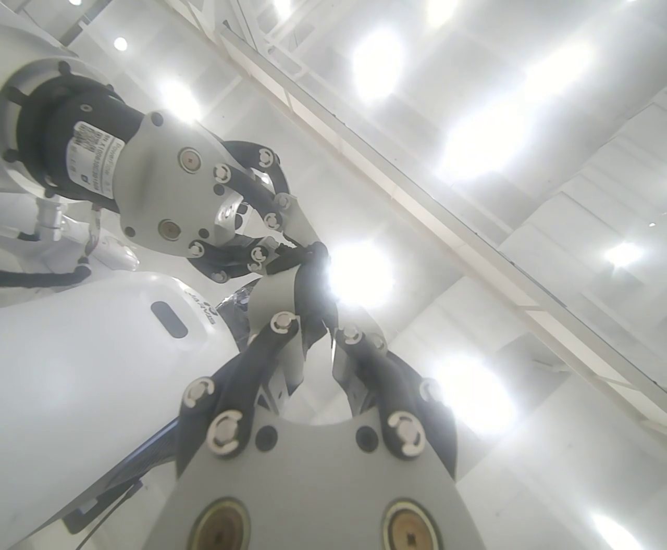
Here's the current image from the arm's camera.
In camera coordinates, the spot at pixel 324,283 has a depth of 0.132 m.
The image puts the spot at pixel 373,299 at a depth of 3.360 m.
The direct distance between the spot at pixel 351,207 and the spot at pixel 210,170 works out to 3.553 m.
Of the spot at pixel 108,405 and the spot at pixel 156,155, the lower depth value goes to the spot at pixel 156,155.
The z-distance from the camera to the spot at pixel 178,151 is 0.130 m.
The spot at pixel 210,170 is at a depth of 0.134 m.
